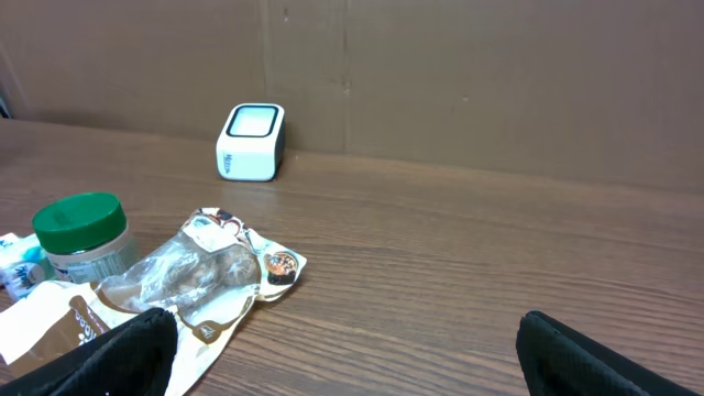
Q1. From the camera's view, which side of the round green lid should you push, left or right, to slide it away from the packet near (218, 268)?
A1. Right

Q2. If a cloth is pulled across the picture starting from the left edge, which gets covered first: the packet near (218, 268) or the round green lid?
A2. The round green lid

